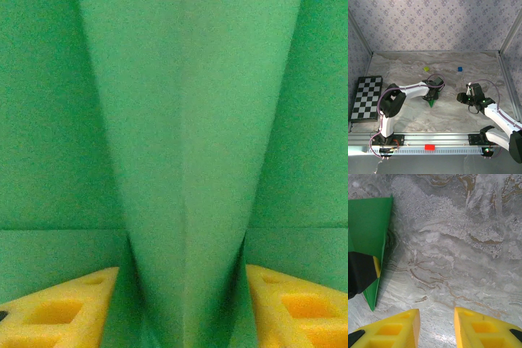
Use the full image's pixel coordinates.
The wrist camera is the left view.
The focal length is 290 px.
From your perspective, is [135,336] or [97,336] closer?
[97,336]

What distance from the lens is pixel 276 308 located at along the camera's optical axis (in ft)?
0.21

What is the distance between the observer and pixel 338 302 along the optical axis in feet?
0.21

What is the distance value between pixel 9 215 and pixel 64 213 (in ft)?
0.05

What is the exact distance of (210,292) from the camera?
0.260 ft

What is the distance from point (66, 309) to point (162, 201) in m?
0.04

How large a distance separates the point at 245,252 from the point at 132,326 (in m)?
0.04

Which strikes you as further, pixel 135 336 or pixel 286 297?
pixel 135 336

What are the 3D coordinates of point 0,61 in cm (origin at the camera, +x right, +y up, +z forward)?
(-3.8, 2.4, 6.1)

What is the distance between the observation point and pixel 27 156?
2.80 inches

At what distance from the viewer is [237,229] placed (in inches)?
2.99

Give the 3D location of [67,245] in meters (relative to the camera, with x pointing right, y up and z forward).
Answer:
(-0.031, -0.021, 0.083)

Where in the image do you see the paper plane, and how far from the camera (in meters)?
(188, 145), 0.056 meters

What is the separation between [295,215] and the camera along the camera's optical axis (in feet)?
0.26

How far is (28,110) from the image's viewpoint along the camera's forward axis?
6.7cm

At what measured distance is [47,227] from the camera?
0.08 metres

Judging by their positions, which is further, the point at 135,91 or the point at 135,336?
the point at 135,336

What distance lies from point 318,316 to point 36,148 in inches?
3.21
